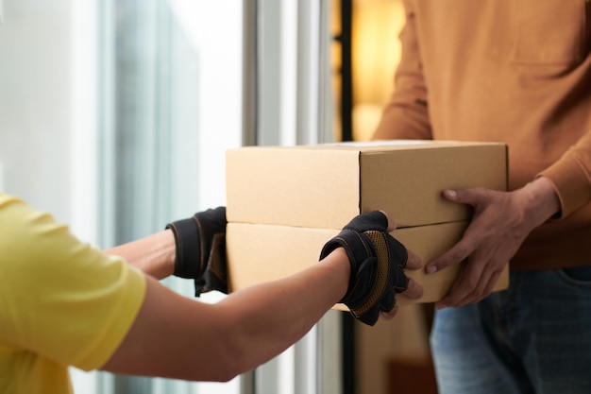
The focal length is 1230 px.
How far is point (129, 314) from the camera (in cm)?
107.4
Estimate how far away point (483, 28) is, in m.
1.630
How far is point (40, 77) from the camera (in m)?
1.619
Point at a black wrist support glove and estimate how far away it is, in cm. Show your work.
Pixel: (371, 265)
Opposite edges: (365, 214), (375, 323)
Span in the image = sqrt((375 - 365)^2 + (323 - 214)^2) = 109 px
Physical span: about 11.3 cm
Distance = focal length * physical span / span in the image = 1230 * 11.3 / 109 = 127.5 cm
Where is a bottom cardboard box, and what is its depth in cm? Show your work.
Pixel: (305, 250)
Opposite edges: (228, 250), (506, 270)
Span in the image = sqrt((506 - 228)^2 + (270 - 250)^2) = 279 px
Physical span: about 31.9 cm
Distance = focal length * physical span / span in the image = 1230 * 31.9 / 279 = 140.6 cm
